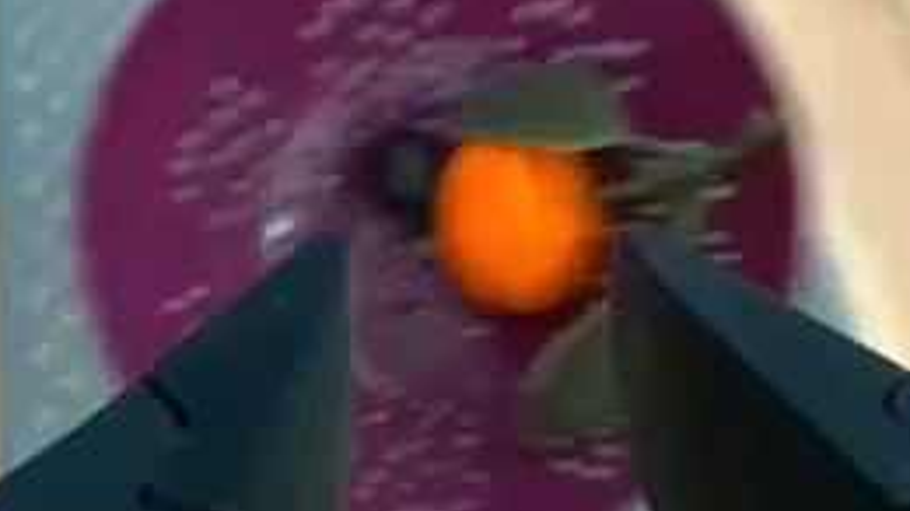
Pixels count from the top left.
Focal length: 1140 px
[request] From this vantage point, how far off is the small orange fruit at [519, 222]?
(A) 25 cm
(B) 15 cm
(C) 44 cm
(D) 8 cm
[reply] A
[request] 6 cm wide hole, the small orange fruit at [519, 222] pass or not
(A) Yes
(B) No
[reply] A
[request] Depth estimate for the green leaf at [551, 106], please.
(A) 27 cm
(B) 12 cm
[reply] A
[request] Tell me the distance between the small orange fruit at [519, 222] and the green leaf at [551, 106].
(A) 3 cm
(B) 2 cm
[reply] A
